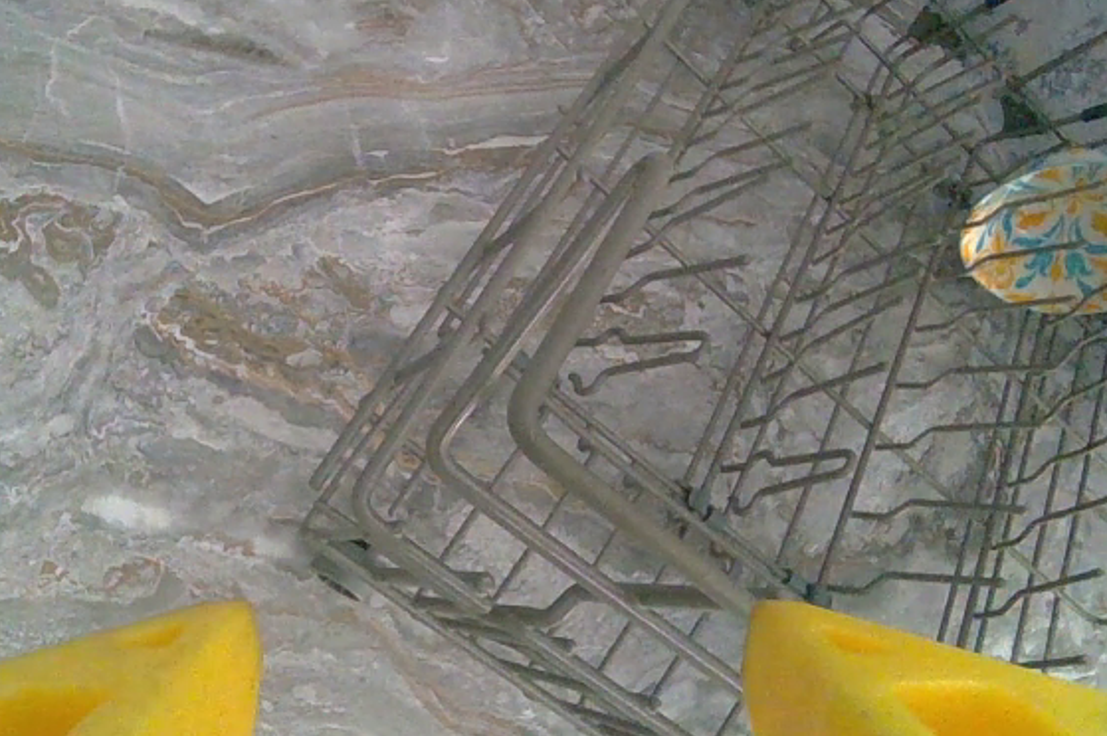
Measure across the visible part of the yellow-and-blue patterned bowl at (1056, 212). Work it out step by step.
Physical span ≈ 9.5 cm
Edge pixels: (1037, 165), (1037, 309)
Apparent span = 309 - 165 = 144 px
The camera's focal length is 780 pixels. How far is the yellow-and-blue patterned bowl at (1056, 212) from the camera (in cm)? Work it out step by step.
Depth = focal length × physical span / apparent span = 780 × 9.5 / 144 = 51.5 cm
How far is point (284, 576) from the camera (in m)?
0.33
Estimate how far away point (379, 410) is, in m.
0.36
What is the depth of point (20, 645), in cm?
28.4
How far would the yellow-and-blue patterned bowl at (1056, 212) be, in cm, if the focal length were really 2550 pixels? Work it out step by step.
Depth = focal length × physical span / apparent span = 2550 × 9.5 / 144 = 168.2 cm
